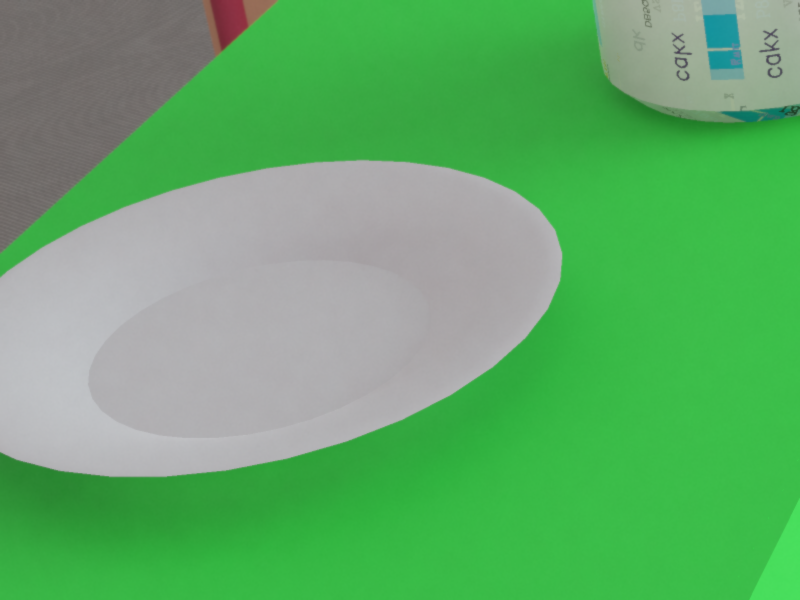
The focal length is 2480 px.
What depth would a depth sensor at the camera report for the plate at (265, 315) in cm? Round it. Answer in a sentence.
The distance between the lens and the plate at (265, 315) is 57 cm.
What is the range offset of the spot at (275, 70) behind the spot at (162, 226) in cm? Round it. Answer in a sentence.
The offset in depth of the spot at (275, 70) relative to the spot at (162, 226) is 11 cm.
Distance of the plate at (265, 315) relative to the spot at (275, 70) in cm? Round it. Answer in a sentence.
Going straight from the spot at (275, 70) to the plate at (265, 315) covers 16 cm.
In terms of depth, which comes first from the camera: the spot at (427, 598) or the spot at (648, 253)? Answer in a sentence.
Comparing how far the spot at (427, 598) and the spot at (648, 253) are from the camera, the nearer is the spot at (427, 598).
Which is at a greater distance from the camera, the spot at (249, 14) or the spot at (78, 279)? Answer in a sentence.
Between the spot at (249, 14) and the spot at (78, 279), the one lying at greater depth is the spot at (249, 14).
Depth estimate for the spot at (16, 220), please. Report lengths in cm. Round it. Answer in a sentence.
The distance from the camera to the spot at (16, 220) is 374 cm.
